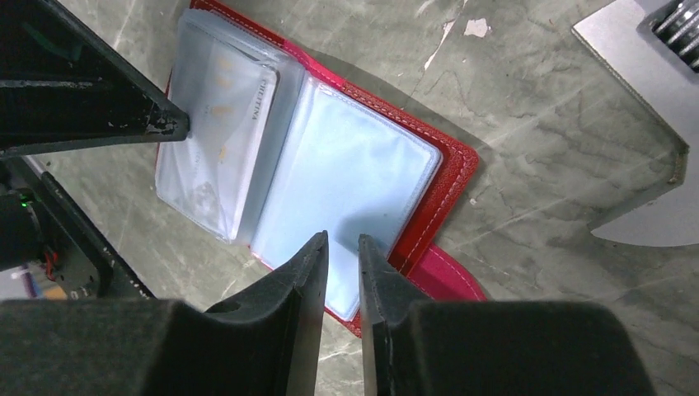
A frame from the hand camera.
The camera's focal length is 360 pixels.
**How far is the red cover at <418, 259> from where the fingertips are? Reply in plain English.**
Something like 32 mm.

